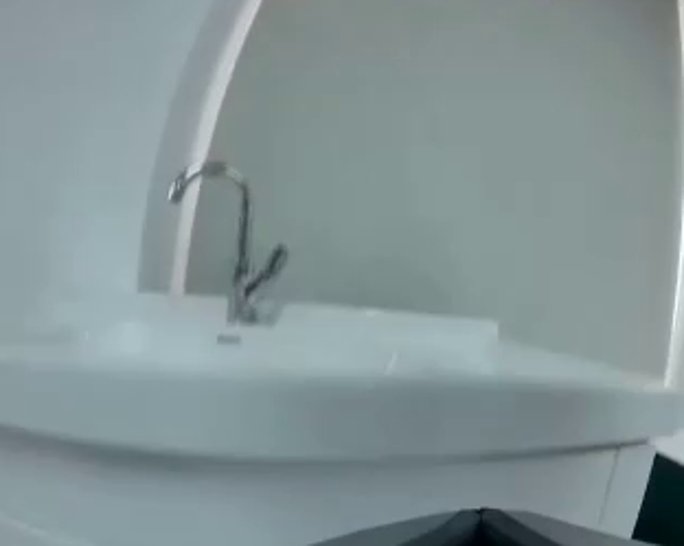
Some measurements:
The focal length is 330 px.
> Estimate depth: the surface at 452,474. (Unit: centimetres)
18.9cm.
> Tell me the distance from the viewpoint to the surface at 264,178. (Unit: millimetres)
888mm.
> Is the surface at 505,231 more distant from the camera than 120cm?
Nope.
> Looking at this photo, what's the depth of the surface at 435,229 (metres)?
0.836m.
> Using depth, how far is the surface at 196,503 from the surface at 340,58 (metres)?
1.010m.
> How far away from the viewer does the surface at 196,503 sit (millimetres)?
202mm.
